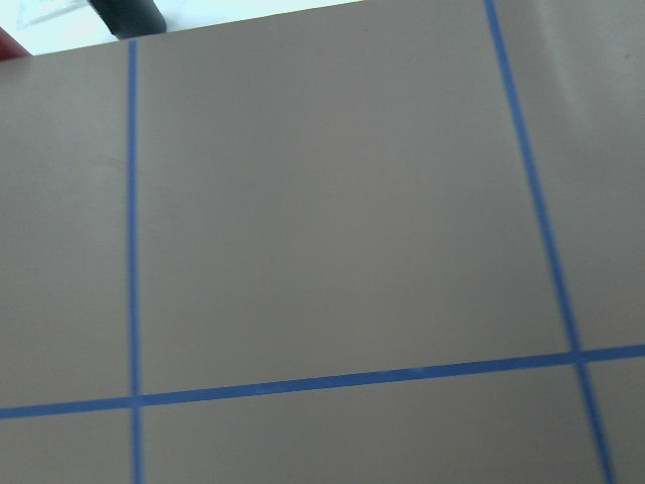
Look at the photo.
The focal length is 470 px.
<question>Estimate how far from the lens point (x=224, y=85) is. (Unit: centimeters) No need to be exact. Answer in a sentence.</question>
<answer>The distance between the lens and point (x=224, y=85) is 51 centimeters.</answer>
<question>Estimate how far from the lens point (x=73, y=112) is. (Unit: centimeters) No need to be exact. Answer in a sentence.</question>
<answer>The distance between the lens and point (x=73, y=112) is 53 centimeters.</answer>
<question>Estimate how far from the lens point (x=567, y=192) is. (Unit: centimeters) No need to be exact. Answer in a sentence.</question>
<answer>The distance between the lens and point (x=567, y=192) is 44 centimeters.</answer>
<question>Estimate how far from the lens point (x=528, y=300) is. (Unit: centimeters) No need to be exact. Answer in a sentence.</question>
<answer>The distance between the lens and point (x=528, y=300) is 42 centimeters.</answer>
